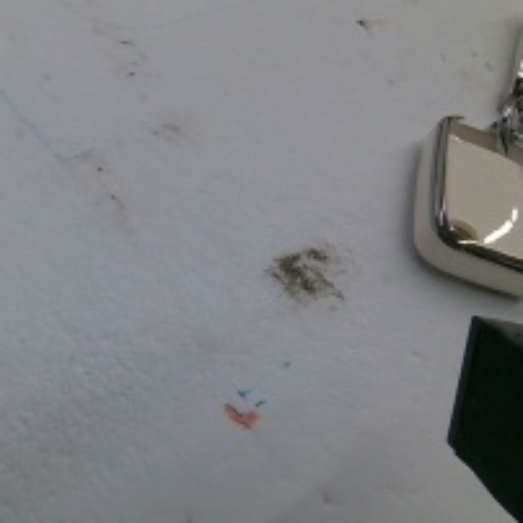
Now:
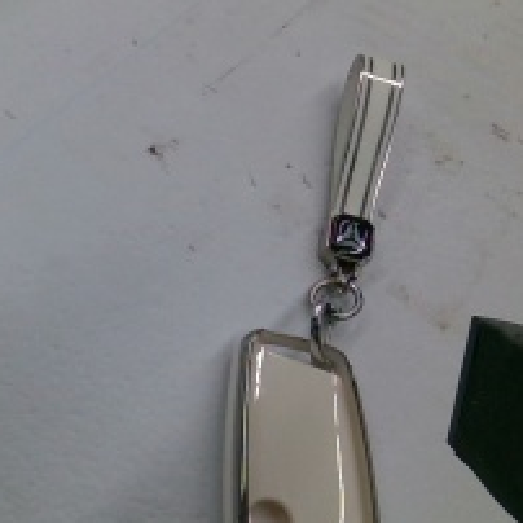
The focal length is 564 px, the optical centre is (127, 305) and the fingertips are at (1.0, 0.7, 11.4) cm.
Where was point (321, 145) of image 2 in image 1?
[503, 48]
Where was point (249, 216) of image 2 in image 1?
[440, 74]
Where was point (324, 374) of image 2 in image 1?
[511, 162]
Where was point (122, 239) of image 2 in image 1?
[334, 66]
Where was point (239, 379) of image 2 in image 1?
[436, 145]
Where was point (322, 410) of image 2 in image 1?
[507, 179]
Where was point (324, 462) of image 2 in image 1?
[506, 213]
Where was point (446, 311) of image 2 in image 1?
out of view
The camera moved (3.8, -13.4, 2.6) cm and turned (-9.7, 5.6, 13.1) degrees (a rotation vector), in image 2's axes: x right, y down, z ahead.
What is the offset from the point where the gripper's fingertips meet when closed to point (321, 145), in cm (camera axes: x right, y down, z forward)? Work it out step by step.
In image 1: (503, 48)
Lens distortion: small
With the camera's turn undone = (503, 48) rotated by (9.7, -5.6, -13.1) degrees = (383, -139)
Parallax in y = -139 - 145 = -284 px
Pixels from centre = -139 - 305 = -444 px
Depth = (focal length · move down - pixels from centre · move ahead) / parallax = (564 · (-13.4) - (-444) · 2.6) / (-284) = (-7557.6 - (-1154.4)) / (-284) = -6403.2 / (-284) = 22.5 cm
Right of the camera = (x - centre x) · depth / focal length = (321 - 127) · 22.5 / 564 = 7.7 cm
Down from the camera = (y - centre y) · depth / focal length = (145 - 305) · 22.5 / 564 = -6.4 cm
From the fingertips = (right, down, depth) - fingertips = (7.7, -6.4, 22.5) - (1.0, 0.7, 11.4) = (6.7, -7.1, 11.1) cm
Between the fingers? no
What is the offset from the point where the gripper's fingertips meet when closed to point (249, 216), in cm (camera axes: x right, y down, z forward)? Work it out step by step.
In image 1: (440, 74)
Lens distortion: small
With the camera's turn undone = (440, 74) rotated by (9.7, -5.6, -13.1) degrees = (325, -97)
Parallax in y = -97 - 216 = -313 px
Pixels from centre = -97 - 305 = -402 px
Depth = (focal length · move down - pixels from centre · move ahead) / parallax = (564 · (-13.4) - (-402) · 2.6) / (-313) = (-7557.6 - (-1045.2)) / (-313) = -6512.4 / (-313) = 20.8 cm
Right of the camera = (x - centre x) · depth / focal length = (249 - 127) · 20.8 / 564 = 4.5 cm
Down from the camera = (y - centre y) · depth / focal length = (216 - 305) · 20.8 / 564 = -3.3 cm
From the fingertips = (right, down, depth) - fingertips = (4.5, -3.3, 20.8) - (1.0, 0.7, 11.4) = (3.5, -4.0, 9.4) cm
Between the fingers? no
